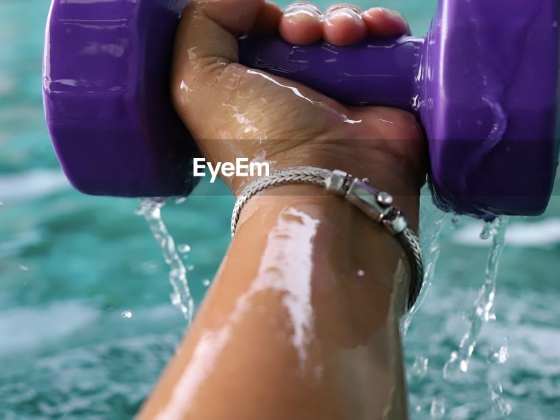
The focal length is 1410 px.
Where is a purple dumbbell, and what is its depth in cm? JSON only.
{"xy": [433, 77], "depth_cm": 47.8}
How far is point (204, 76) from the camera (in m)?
0.512
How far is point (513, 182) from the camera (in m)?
0.477
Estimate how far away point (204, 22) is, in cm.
52.7
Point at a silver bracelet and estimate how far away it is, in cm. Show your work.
Position in the image: (353, 196)
Endpoints: (262, 177), (422, 249)
Apparent size = sqrt((422 - 262)^2 + (249 - 177)^2) = 175 px
True size: about 5.8 cm
Distance = focal length * true size / apparent size = 1410 * 5.8 / 175 = 46.7 cm
